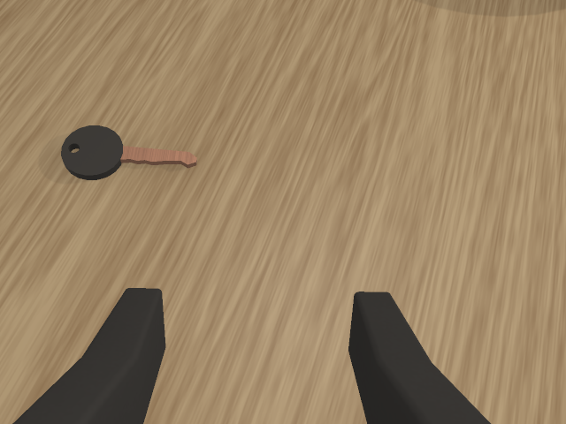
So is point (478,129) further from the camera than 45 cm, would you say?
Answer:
no
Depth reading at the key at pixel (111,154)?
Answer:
17.5 cm
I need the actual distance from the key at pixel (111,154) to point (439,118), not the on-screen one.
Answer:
13.2 cm
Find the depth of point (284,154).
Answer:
18.9 cm
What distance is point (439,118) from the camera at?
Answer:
20.7 cm
